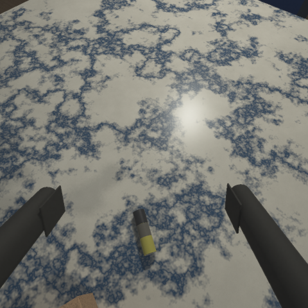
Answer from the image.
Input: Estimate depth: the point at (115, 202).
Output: around 28.5 cm
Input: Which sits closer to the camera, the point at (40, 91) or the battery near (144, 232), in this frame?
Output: the battery near (144, 232)
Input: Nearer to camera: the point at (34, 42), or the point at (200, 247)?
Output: the point at (200, 247)
